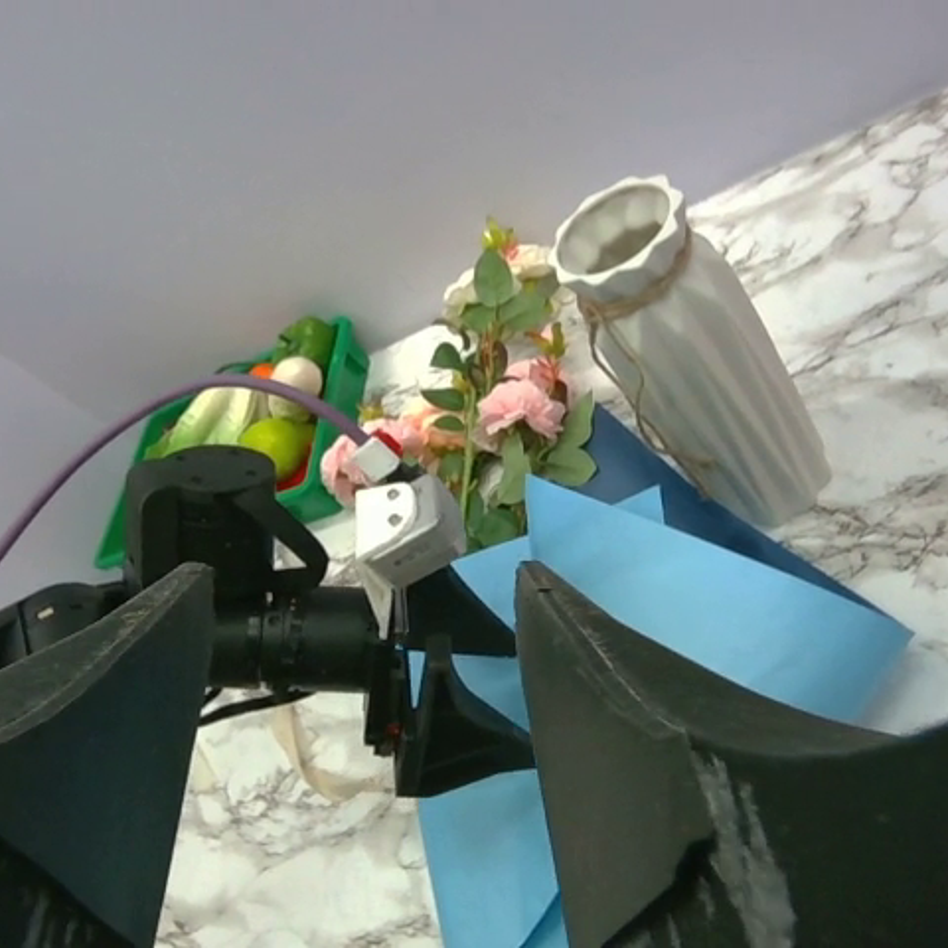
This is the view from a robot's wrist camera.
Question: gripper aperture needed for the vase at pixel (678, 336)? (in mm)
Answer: I'd estimate 79 mm.

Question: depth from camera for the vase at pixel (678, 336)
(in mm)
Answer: About 385 mm.

